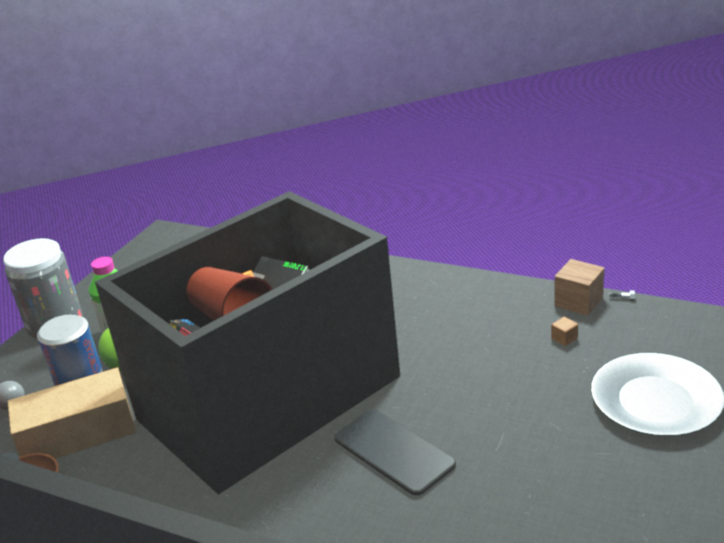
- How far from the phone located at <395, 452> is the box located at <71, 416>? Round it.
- approx. 41 centimetres
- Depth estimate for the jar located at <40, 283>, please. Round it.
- approx. 135 centimetres
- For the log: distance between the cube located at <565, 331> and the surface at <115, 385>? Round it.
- approx. 61 centimetres
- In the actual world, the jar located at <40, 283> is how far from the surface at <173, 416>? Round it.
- approx. 39 centimetres
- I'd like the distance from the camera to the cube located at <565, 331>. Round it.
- approx. 125 centimetres
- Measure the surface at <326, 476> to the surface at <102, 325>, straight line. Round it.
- approx. 46 centimetres
